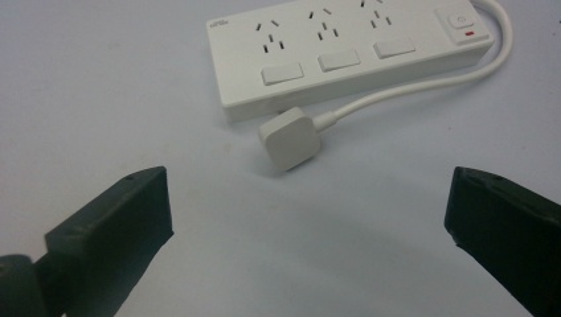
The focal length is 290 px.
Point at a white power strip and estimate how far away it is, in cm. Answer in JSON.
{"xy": [304, 52], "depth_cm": 21.9}
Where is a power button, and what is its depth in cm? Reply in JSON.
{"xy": [461, 21], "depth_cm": 21.9}
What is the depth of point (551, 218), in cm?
6.2
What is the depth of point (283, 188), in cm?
20.8
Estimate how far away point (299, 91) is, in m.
0.212
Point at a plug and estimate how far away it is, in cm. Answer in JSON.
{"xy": [289, 135], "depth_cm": 18.8}
